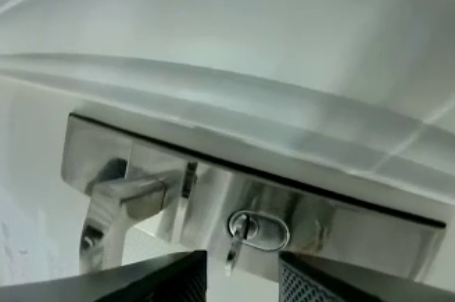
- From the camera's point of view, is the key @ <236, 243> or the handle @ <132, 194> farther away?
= key
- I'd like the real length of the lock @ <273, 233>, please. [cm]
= 4.1
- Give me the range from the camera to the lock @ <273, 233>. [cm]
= 12.5
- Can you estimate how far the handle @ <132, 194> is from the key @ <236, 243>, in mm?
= 73
